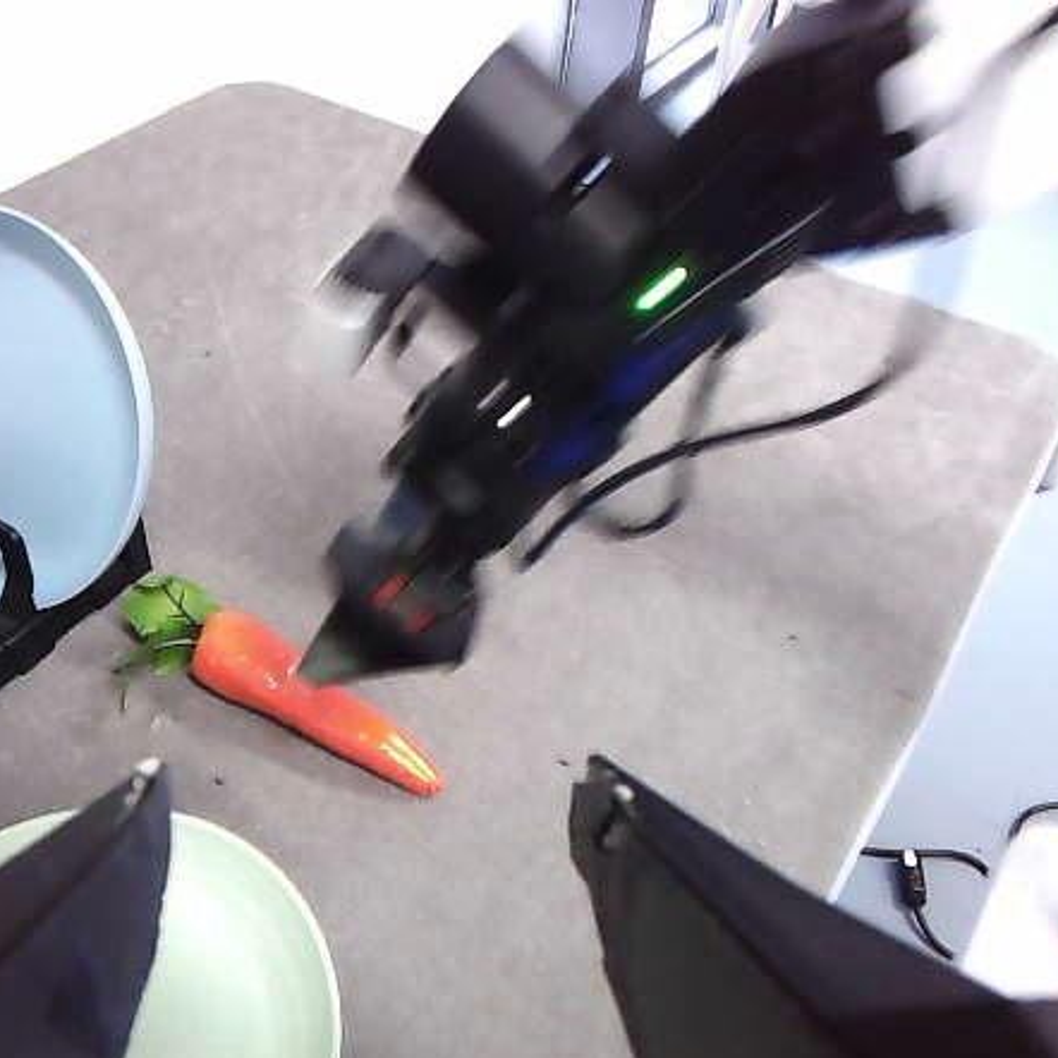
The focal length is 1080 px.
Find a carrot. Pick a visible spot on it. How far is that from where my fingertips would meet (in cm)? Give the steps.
Where the fingertips would meet: at (376, 795), depth ~ 13.3 cm
Carrot: at (233, 652), depth ~ 52.8 cm
Ahead = object depth - fingertip depth = 52.8 - 13.3 = 39.5 cm
Right of the fingertips ~ -7.0 cm
Down from the fingertips ~ 1.0 cm
Straight-line distance = sqrt(ahead**2 + right**2 + down**2) = sqrt(39.5**2 + (-7.0)**2 + 1.0**2) = 40.1 cm
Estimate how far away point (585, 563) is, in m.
0.630
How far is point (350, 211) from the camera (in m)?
0.912
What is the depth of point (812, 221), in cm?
31.1
